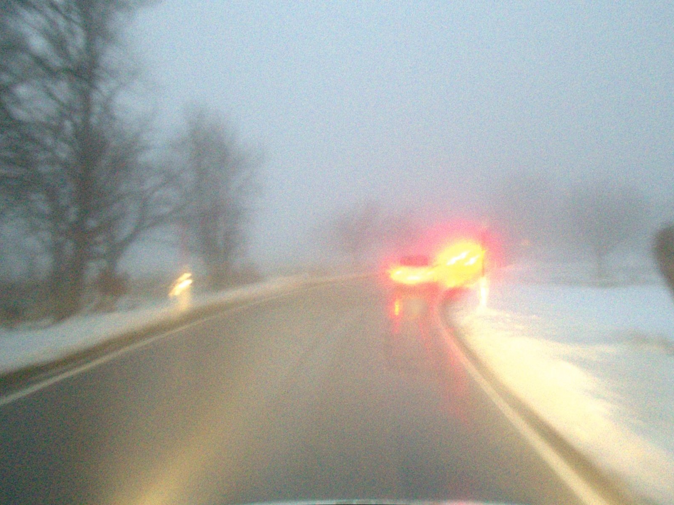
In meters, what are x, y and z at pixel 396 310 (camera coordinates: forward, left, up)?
(26.71, -2.32, -2.19)

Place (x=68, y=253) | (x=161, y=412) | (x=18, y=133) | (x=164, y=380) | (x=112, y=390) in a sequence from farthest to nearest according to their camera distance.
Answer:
(x=68, y=253) → (x=18, y=133) → (x=164, y=380) → (x=112, y=390) → (x=161, y=412)

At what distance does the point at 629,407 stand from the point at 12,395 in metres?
6.02

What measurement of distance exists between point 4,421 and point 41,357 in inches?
146

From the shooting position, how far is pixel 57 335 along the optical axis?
511 inches

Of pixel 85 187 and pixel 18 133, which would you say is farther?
pixel 85 187

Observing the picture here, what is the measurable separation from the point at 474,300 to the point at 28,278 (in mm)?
11459

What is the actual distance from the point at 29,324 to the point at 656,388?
13.5 meters

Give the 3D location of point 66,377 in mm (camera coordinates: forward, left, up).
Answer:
(8056, 3167, -1398)

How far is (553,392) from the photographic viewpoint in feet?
24.1

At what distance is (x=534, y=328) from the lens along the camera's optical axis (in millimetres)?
12509

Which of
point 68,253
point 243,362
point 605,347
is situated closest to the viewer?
point 243,362

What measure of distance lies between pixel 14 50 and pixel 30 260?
10.5 metres

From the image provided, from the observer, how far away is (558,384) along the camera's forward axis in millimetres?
7365

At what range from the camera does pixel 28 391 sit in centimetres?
720

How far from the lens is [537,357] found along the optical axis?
29.1ft

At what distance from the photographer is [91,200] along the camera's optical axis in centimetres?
1884

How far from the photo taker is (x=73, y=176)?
15.5 metres

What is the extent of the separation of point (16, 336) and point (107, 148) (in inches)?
262

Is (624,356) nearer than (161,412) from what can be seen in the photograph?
No

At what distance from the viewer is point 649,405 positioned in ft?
20.6

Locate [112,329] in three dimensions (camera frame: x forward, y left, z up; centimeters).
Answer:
(1255, 410, -134)

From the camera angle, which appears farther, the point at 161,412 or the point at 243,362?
the point at 243,362
